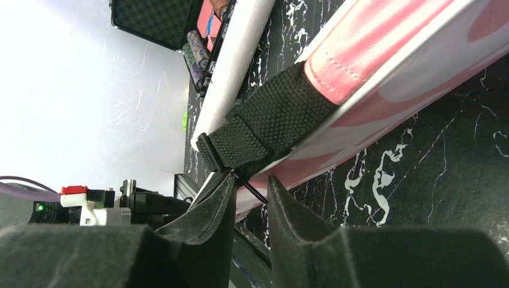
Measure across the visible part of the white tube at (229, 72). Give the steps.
Physical size: about 6.2 cm
Edge pixels: (215, 67), (243, 78)
Size in pixels = sqrt((243 - 215)^2 + (78 - 67)^2) = 30 px
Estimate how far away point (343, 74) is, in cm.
10.3
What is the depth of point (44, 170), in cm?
75.1
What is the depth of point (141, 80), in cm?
83.7
